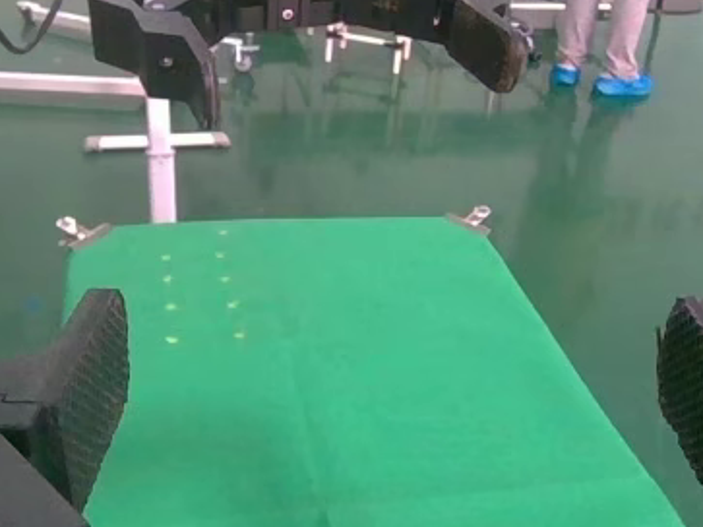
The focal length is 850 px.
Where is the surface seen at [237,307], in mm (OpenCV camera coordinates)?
(-128, 49, 942)

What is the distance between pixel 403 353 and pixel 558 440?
0.611 feet

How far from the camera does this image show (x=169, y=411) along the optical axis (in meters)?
0.796

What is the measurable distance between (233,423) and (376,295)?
0.256 meters

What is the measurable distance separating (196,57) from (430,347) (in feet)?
2.192

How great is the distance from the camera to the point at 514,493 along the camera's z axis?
0.723m

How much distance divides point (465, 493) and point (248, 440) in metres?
0.199

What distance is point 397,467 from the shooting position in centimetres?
74.5

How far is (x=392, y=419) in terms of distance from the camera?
79.9cm

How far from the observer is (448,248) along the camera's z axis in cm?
106.1

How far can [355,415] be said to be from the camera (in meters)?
0.801

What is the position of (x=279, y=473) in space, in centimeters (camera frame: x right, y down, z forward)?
(-6.3, 18.3, 73.5)

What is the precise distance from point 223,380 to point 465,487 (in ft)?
0.862

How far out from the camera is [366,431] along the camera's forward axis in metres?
0.784

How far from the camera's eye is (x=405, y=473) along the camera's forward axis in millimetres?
739

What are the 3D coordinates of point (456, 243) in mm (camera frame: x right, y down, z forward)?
(132, -25, 1073)

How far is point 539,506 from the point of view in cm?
71.0
